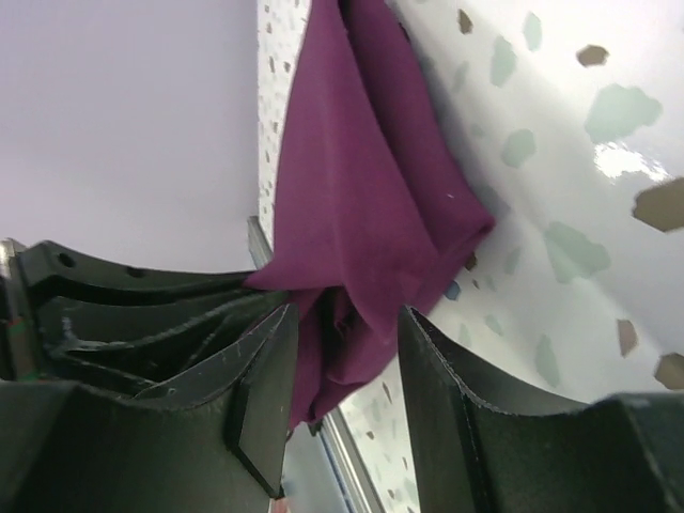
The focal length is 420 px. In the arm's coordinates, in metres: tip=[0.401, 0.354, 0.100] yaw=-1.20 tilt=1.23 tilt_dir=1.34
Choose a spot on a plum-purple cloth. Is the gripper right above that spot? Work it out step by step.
Plum-purple cloth: pixel (381, 219)
Going straight down, the gripper lands at: (528, 280)
Gap right in the picture ≈ -0.022 m
Gap up in the picture ≈ 0.028 m
Picture right, in the arm's axes = (cos(yaw), sin(yaw)) = (cos(-1.20), sin(-1.20)) = (0.362, -0.932)
Picture up, in the arm's axes = (-sin(yaw), cos(yaw)) = (0.932, 0.362)
Move = gap right × picture right + gap up × picture up = -0.022 × (0.362, -0.932) + 0.028 × (0.932, 0.362) = (0.018, 0.031) m
Goal = tip + move = (0.401, 0.354) + (0.018, 0.031) = (0.419, 0.385) m
Distance to move = √(0.018² + 0.031²) = 0.036 m
Lined up (within 0.02 m)? 0.036 ≥ 0.02, so no
